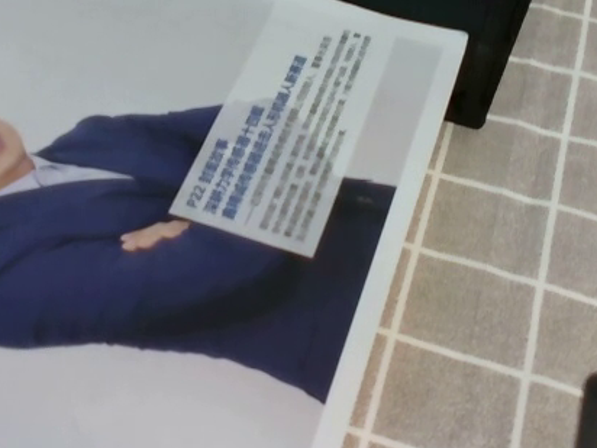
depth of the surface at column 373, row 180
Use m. About 0.303 meters.
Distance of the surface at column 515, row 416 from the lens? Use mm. The surface at column 515, row 416 sits about 308 millimeters away.
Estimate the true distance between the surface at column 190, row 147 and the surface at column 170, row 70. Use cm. The distance is about 3.4 centimeters.
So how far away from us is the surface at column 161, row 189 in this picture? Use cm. The depth is 29.3 centimeters.
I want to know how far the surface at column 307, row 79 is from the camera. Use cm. Maybe 32.4 centimeters.
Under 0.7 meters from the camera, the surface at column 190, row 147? yes
